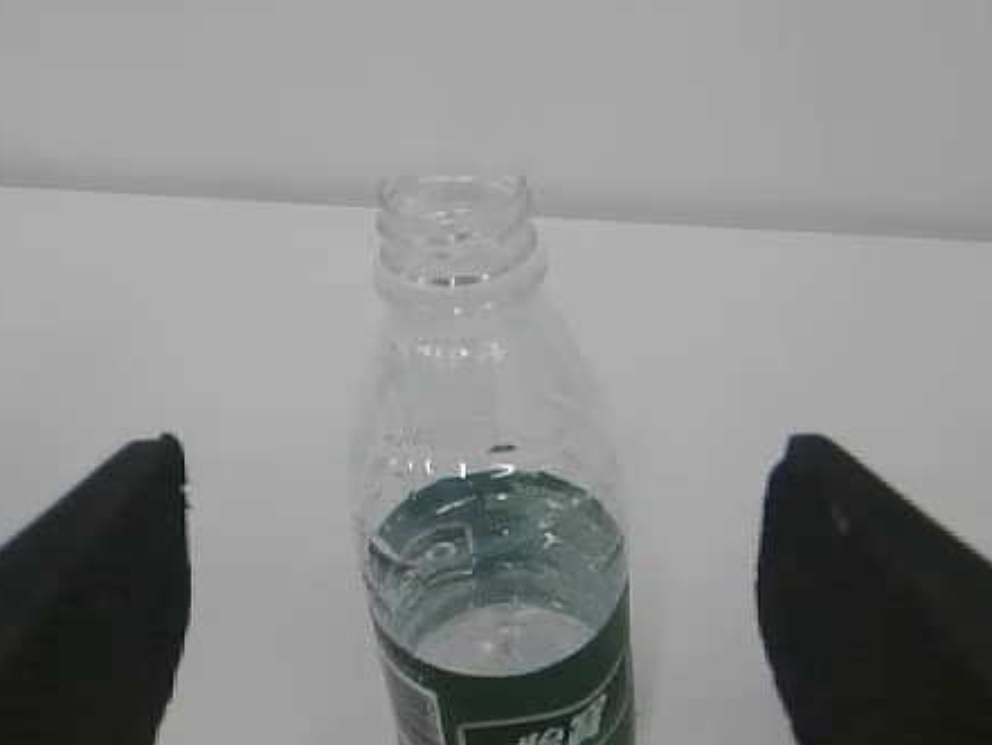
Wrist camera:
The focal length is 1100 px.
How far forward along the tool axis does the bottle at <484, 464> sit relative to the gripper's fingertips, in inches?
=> 3.1 inches.
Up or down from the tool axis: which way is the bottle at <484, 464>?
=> Down.
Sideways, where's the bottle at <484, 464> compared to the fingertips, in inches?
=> 0.2 inches right.
